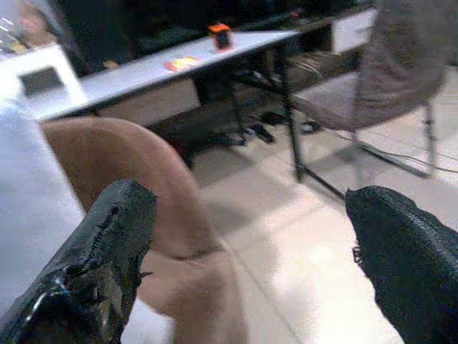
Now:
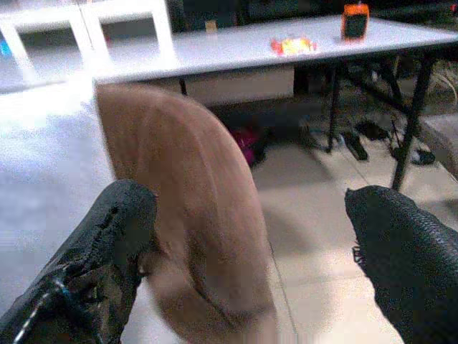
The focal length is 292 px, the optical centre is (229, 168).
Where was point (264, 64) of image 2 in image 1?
[163, 80]
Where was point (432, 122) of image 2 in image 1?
[301, 95]
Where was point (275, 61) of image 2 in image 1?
[171, 76]
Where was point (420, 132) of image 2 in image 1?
[297, 105]
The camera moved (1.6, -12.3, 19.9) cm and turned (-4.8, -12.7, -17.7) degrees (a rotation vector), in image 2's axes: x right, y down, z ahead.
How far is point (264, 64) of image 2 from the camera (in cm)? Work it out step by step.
In image 1: (163, 80)
Lens distortion: small
Without the rotation = (163, 80) rotated by (4.8, 12.7, 17.7) degrees = (261, 48)
Disparity in y = 48 - 64 = -16 px
Pixels from centre = 48 - 168 = -120 px
Depth = (focal length * move down - pixels from centre * move ahead) / disparity = (292 * (-12.3) - (-120) * 19.9) / (-16) = (-3591.6 - (-2388)) / (-16) = -1203.6 / (-16) = 75.2 cm
